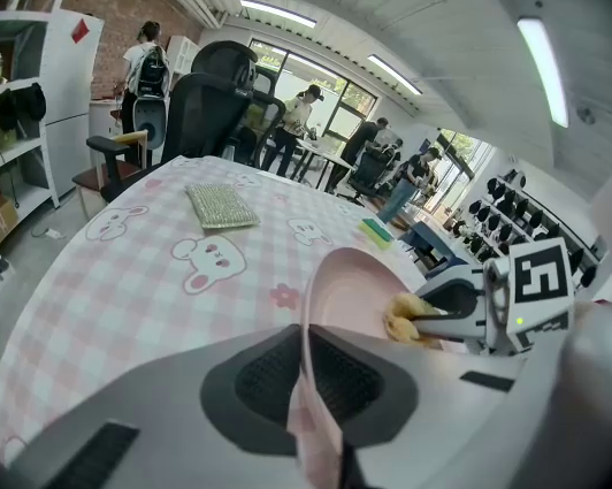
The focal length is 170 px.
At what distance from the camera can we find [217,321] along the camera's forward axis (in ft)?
0.465

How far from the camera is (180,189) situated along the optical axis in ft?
0.843

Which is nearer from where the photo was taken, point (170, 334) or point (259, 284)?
point (170, 334)

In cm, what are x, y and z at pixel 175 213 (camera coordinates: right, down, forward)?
(-19.0, -4.4, 21.2)

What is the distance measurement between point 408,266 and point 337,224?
0.214 metres

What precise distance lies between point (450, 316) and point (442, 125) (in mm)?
5078

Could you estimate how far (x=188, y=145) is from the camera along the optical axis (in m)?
0.514

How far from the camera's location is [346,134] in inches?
157.56

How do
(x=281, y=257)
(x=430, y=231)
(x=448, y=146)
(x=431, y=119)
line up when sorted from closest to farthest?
(x=281, y=257) < (x=430, y=231) < (x=431, y=119) < (x=448, y=146)

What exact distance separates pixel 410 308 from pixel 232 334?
199mm

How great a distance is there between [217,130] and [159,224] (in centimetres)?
73.4

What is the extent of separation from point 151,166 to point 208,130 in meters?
0.687

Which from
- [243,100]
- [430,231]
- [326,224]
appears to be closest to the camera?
[326,224]

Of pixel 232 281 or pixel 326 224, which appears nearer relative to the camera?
pixel 232 281

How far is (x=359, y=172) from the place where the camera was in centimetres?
296.2

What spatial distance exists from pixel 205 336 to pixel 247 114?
1.206m

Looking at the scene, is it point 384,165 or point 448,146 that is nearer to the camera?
point 384,165

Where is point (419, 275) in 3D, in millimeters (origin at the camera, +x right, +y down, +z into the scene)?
(287, 80, 395)

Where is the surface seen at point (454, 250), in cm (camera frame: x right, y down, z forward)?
(156.1, 7.1, 151.0)

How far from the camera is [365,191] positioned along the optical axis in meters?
2.915

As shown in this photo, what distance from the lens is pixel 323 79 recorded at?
3.157 m

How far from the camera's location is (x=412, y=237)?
75.31 inches

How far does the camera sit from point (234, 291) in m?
0.172
